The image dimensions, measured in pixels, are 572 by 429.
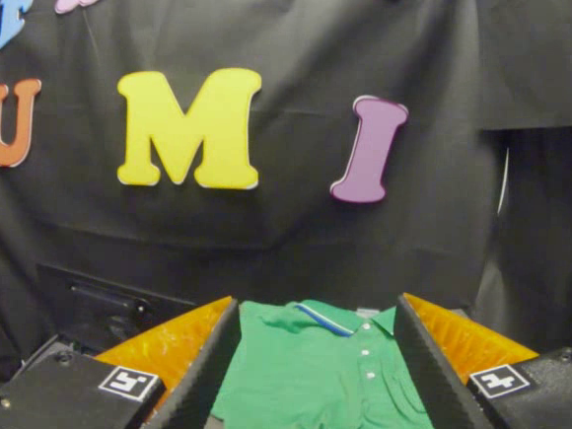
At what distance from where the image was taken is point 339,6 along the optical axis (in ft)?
2.036

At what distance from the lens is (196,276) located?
32.83 inches

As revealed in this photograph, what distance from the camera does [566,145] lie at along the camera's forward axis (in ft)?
1.412

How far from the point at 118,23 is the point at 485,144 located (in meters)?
1.040

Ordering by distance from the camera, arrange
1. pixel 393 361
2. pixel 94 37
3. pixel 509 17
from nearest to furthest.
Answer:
pixel 393 361 → pixel 509 17 → pixel 94 37

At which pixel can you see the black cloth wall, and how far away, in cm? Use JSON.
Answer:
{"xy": [270, 244], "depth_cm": 80.3}

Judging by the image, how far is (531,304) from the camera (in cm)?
54.3

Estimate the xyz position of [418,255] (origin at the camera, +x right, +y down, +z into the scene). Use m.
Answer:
(0.344, 0.133, 0.780)

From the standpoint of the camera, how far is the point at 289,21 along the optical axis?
2.084 feet

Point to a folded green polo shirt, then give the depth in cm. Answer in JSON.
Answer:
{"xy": [321, 395], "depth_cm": 28.0}

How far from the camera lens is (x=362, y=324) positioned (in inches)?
15.16

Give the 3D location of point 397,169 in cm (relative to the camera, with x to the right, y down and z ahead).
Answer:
(27.6, -12.6, 74.5)

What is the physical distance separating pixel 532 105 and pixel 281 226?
660 mm

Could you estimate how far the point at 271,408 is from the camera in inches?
10.24

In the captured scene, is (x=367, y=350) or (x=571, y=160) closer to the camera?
(x=367, y=350)

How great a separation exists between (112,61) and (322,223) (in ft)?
2.435

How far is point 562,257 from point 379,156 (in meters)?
0.517

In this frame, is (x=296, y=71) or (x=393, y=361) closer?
(x=393, y=361)

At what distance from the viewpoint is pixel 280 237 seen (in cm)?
79.8
